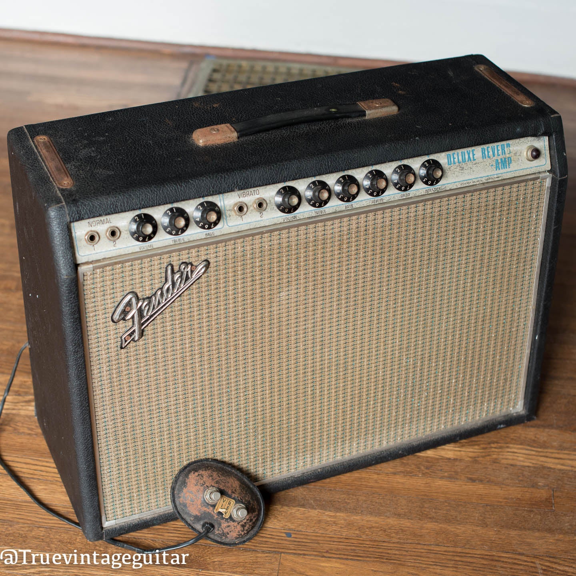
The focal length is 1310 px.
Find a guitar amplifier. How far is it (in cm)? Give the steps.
Position in the image: (287, 277)
Opposite edges: (33, 354), (565, 189)
Apparent size = √((565 - 33)² + (354 - 189)²) = 557 px
True size ≈ 65.9 cm
Distance from the camera = focal length · true size / apparent size = 1310 · 65.9 / 557 = 155.0 cm
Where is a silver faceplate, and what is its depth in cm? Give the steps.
Position in the image: (253, 219)
Opposite edges: (74, 247), (547, 153)
Apparent size = √((547 - 74)² + (247 - 153)²) = 482 px
True size ≈ 55.0 cm
Distance from the camera = focal length · true size / apparent size = 1310 · 55.0 / 482 = 149.5 cm
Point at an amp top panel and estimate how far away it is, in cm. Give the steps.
Position in the image: (286, 152)
Opposite edges: (12, 136), (544, 103)
Apparent size = √((544 - 12)² + (136 - 103)²) = 533 px
True size ≈ 61.8 cm
Distance from the camera = focal length · true size / apparent size = 1310 · 61.8 / 533 = 151.9 cm
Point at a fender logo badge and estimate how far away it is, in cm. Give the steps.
Position in the image: (157, 300)
Opposite edges: (120, 344), (206, 260)
Apparent size = √((206 - 120)² + (344 - 260)²) = 120 px
True size ≈ 13.4 cm
Distance from the camera = focal length · true size / apparent size = 1310 · 13.4 / 120 = 146.3 cm
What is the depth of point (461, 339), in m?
1.67
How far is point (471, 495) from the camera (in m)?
1.68
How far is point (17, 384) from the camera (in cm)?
184.4
